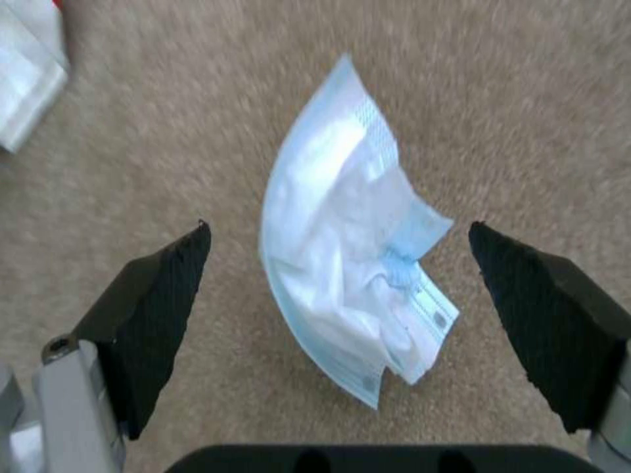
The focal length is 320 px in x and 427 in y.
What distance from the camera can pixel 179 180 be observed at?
0.713ft

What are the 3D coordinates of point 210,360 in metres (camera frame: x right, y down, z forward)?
(-0.068, 0.061, 0.204)

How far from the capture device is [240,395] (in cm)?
19.9

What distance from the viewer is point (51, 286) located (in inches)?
8.85

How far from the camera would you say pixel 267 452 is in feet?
0.165

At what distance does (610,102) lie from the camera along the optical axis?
18.3 centimetres

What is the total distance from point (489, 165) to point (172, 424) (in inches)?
9.13

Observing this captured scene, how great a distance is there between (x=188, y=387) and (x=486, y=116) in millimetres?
226

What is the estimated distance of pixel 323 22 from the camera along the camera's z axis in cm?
21.2

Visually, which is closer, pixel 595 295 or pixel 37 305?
pixel 595 295

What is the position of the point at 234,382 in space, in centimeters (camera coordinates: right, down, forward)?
(-5.1, 7.0, 20.0)

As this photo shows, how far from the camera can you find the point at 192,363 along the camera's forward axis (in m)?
0.204

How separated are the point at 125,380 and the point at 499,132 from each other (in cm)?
20.6

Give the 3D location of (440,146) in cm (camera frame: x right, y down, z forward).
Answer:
(7.6, -4.0, 19.5)

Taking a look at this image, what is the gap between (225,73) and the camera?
21.9 centimetres

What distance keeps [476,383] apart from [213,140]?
0.655 ft

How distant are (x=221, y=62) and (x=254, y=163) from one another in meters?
0.061

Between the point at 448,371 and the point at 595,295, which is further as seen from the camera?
the point at 448,371

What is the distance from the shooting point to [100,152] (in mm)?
228

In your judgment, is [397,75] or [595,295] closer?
[595,295]

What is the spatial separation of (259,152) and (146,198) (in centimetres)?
8.4
